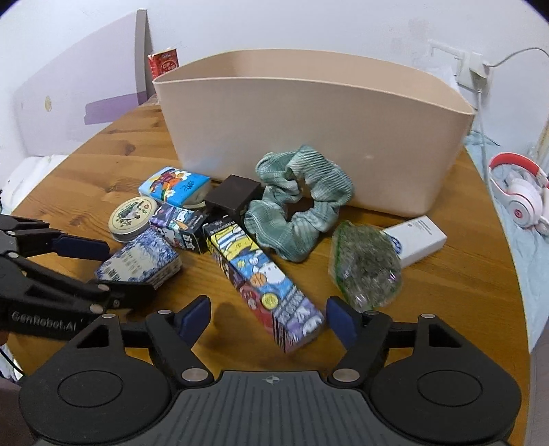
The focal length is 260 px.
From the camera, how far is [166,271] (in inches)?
6.80

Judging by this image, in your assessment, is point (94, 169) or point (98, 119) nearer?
point (94, 169)

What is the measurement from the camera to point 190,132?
20.8cm

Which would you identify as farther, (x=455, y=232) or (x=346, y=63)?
(x=346, y=63)

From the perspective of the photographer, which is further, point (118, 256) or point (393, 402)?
point (118, 256)

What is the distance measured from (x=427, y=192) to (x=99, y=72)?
0.996 metres

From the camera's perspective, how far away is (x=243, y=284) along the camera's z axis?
0.163 meters

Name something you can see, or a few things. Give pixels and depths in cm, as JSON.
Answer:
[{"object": "green bag", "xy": [363, 268], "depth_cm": 15.7}, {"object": "cartoon box", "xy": [264, 278], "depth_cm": 15.8}]

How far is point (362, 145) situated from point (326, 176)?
0.118ft

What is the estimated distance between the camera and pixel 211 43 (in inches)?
20.75

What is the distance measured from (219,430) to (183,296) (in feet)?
0.485

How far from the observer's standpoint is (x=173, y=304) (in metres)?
0.172

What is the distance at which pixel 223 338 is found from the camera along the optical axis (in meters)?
0.156

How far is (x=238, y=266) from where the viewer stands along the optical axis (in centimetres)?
16.4

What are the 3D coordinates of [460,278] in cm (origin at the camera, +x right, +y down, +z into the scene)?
(15.9, 3.2, 17.3)

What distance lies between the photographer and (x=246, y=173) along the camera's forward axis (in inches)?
8.78

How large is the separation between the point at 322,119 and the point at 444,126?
88mm

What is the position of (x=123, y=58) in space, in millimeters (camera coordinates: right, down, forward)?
(-464, -564, 537)
